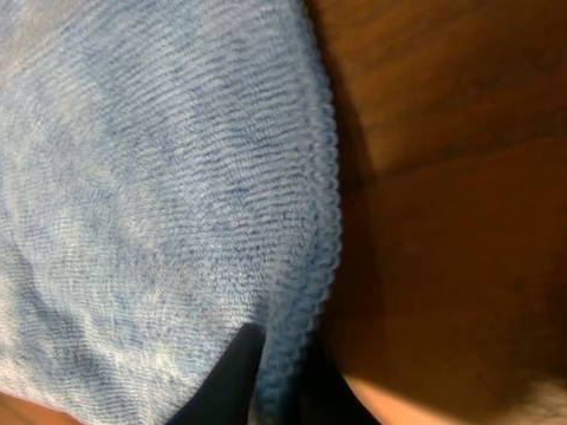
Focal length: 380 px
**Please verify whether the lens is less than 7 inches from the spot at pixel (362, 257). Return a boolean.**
true

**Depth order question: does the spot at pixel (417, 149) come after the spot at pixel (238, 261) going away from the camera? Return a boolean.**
false

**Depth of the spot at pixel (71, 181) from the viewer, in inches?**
about 5.3 inches

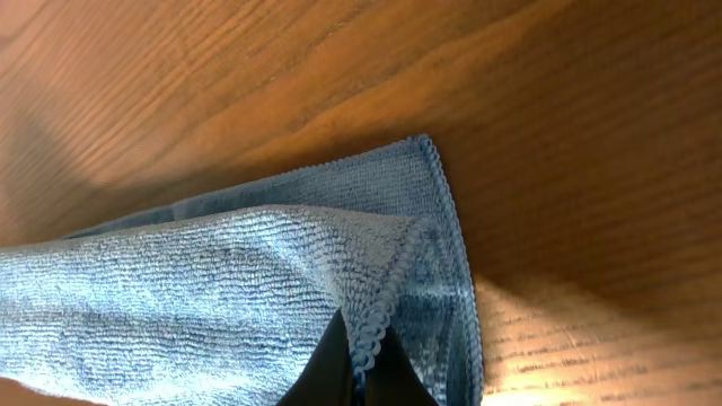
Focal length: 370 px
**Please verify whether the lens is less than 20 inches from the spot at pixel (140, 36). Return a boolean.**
true

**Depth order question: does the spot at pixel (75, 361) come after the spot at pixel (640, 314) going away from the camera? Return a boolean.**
true

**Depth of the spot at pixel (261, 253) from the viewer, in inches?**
about 5.6 inches

